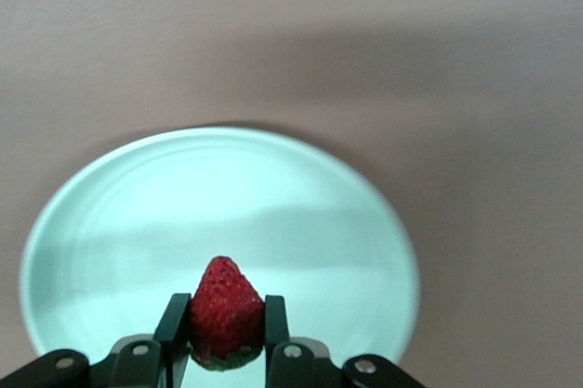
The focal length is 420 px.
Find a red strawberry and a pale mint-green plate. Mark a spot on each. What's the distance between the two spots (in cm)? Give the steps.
Red strawberry: pixel (226, 307), depth ≈ 13.6 cm
Pale mint-green plate: pixel (128, 236), depth ≈ 22.2 cm
Difference across the image ≈ 5.9 cm
Depth difference = 22.2 - 13.6 = 8.6 cm
Straight-line distance = √(difference across the image² + depth difference²) = √(5.9² + 8.6²) = 10.4 cm
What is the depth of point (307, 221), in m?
0.22
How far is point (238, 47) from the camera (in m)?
0.19
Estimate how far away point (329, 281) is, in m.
0.23
